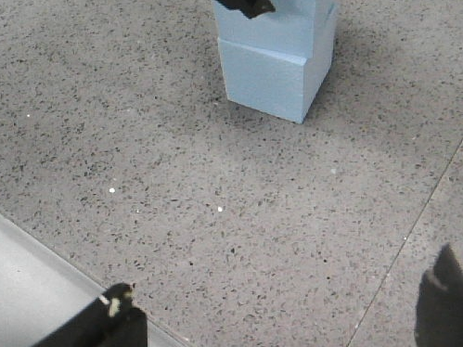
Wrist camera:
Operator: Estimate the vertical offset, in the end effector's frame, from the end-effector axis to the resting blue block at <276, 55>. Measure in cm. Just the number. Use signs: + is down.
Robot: -4.9
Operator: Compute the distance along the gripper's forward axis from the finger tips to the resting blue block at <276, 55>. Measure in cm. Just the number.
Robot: 19.2
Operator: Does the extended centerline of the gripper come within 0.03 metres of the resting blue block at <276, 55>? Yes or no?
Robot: No.
